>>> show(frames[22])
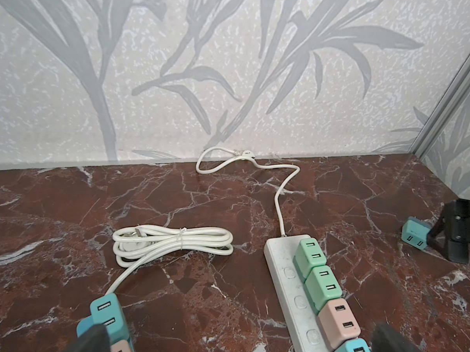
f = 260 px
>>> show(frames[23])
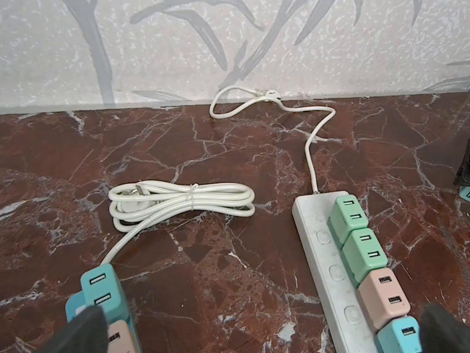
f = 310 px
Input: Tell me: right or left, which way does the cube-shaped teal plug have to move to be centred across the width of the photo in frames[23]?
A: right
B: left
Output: A
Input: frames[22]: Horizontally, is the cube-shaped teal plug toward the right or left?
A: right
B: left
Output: A
